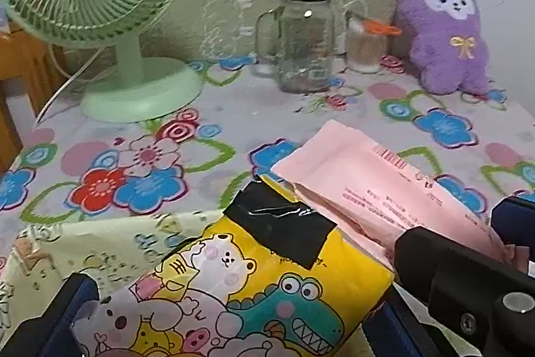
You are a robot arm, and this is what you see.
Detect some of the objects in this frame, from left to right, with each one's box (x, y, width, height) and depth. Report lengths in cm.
- pink plastic packet: [272, 121, 239, 145], 11.7 cm
- small clear container: [346, 13, 55, 61], 53.7 cm

